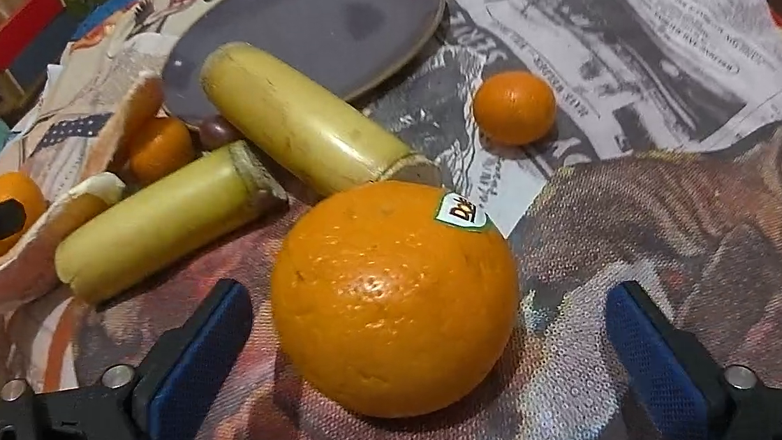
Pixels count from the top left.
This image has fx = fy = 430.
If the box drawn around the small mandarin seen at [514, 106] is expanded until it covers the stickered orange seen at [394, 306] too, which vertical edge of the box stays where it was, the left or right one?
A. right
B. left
A
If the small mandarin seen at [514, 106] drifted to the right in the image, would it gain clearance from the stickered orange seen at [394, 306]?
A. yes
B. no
A
